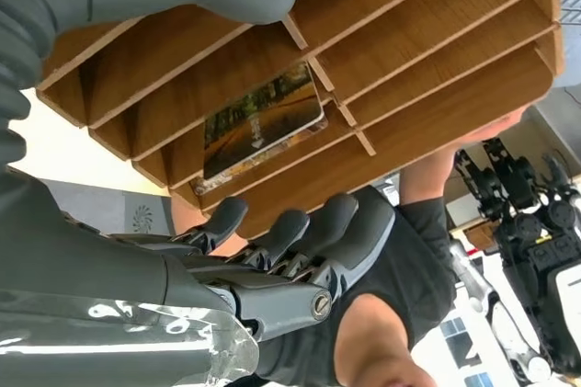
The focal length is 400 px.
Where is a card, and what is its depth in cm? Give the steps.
Pixel: (260, 118)
Opposite edges: (204, 156), (316, 92)
Apparent size = sqrt((316 - 204)^2 + (156 - 92)^2) = 129 px
True size ≈ 5.2 cm
Depth = focal length * true size / apparent size = 400 * 5.2 / 129 = 16.1 cm
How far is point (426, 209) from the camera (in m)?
0.81
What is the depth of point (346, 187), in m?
0.22
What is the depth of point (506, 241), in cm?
169.6
